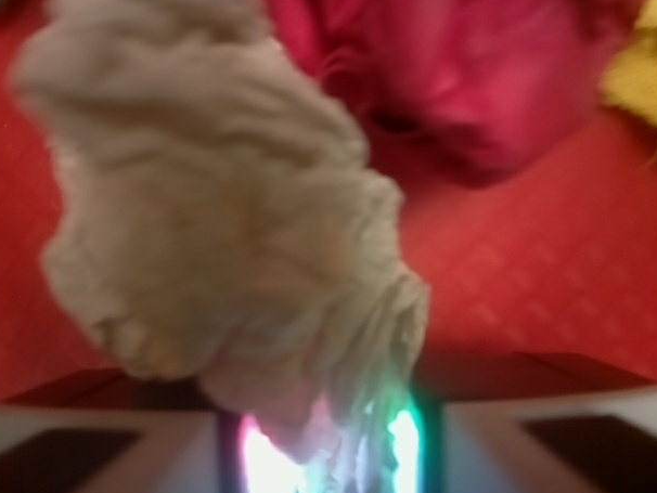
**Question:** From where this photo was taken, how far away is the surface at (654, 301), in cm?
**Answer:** About 7.5 cm

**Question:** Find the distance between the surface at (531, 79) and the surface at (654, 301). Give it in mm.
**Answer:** About 71 mm

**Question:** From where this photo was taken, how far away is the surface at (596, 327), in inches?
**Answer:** About 2.9 in

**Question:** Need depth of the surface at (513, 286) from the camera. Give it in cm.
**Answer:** About 7.1 cm

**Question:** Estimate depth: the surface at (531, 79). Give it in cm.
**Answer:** About 3.6 cm

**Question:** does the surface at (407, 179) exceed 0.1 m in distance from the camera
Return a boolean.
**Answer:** False

